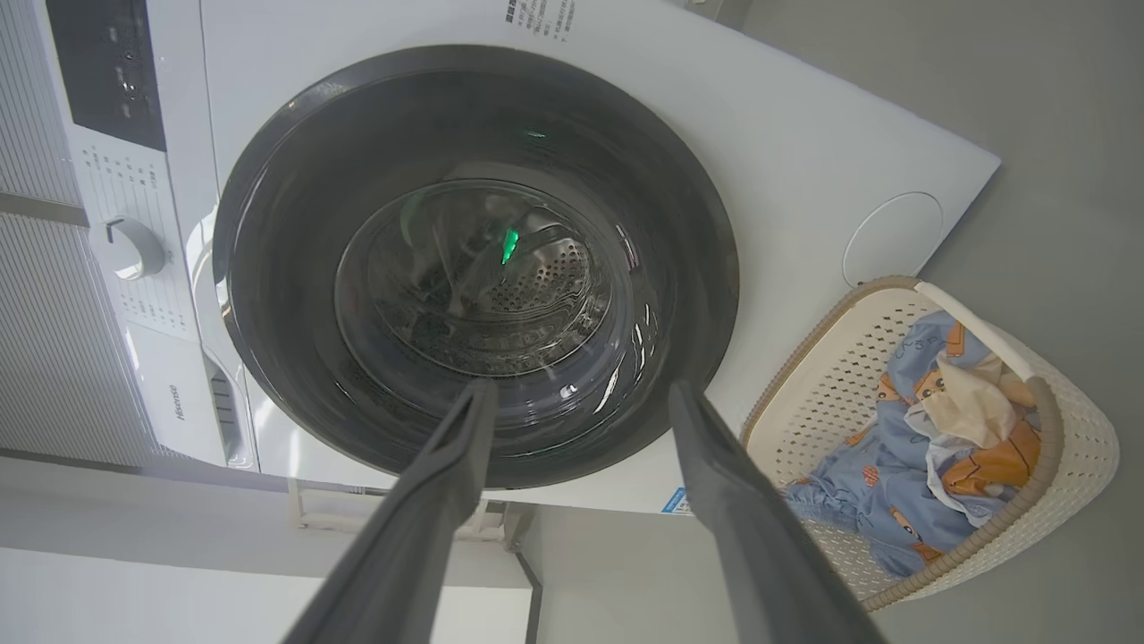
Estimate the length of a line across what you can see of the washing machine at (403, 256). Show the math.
Real span ≈ 81.3 cm
Edges: (96, 256), (929, 256)
Span in the image = 929 - 96 = 833 px
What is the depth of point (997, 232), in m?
0.422
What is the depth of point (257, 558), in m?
1.540
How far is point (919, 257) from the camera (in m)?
0.460
